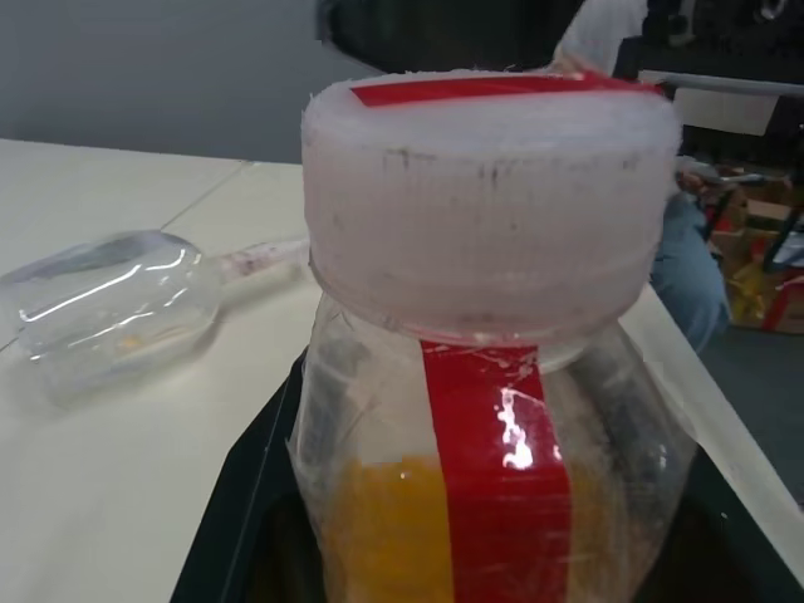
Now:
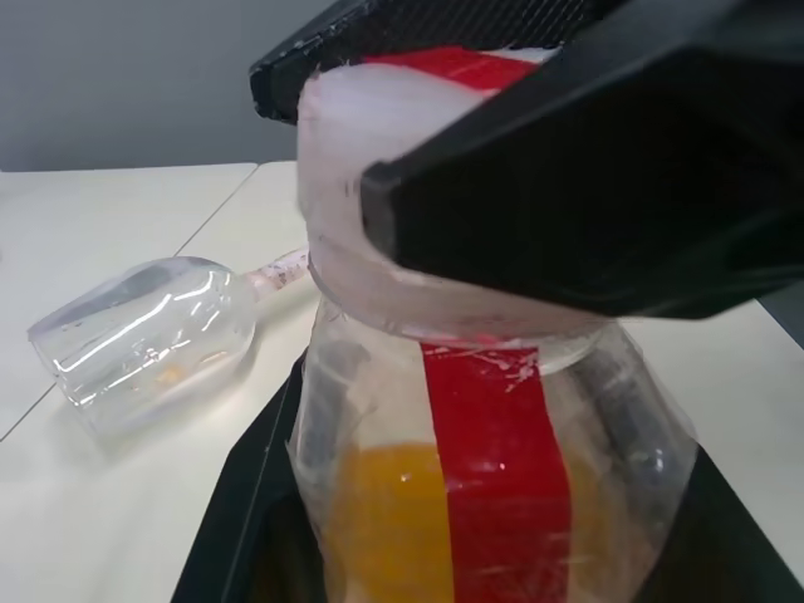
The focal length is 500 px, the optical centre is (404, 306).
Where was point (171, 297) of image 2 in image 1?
[141, 267]
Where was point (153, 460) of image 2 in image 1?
[103, 419]
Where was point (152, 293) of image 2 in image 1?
[124, 263]
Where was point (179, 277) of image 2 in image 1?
[151, 251]
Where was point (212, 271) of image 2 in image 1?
[184, 250]
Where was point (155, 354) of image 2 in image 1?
[118, 320]
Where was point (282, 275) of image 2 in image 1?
[250, 263]
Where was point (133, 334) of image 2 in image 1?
[100, 298]
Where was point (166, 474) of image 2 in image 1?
[113, 432]
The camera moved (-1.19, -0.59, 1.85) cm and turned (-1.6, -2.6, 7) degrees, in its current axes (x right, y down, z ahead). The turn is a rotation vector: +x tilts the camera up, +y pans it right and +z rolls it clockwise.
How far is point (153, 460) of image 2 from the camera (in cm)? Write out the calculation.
Same point in image 1: (103, 419)
Lens distortion: small
With the camera's turn undone = (103, 419) rotated by (1.6, 2.6, -7) degrees = (149, 435)
Parallax in y = 435 - 460 = -25 px
Pixels from centre = 435 - 306 = 129 px
Depth = (focal length * move down - pixels from centre * move ahead) / parallax = (500 * (-0.59) - 129 * 1.85) / (-25) = (-295 - 238.65) / (-25) = -533.65 / (-25) = 21.3 cm
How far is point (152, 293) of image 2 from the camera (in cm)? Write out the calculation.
Same point in image 1: (124, 263)
Lens distortion: small
With the camera's turn undone = (124, 263) rotated by (1.6, 2.6, -7) degrees = (149, 282)
Parallax in y = 282 - 293 = -11 px
Pixels from centre = 282 - 306 = -24 px
Depth = (focal length * move down - pixels from centre * move ahead) / parallax = (500 * (-0.59) - (-24) * 1.85) / (-11) = (-295 - (-44.4)) / (-11) = -250.6 / (-11) = 22.8 cm
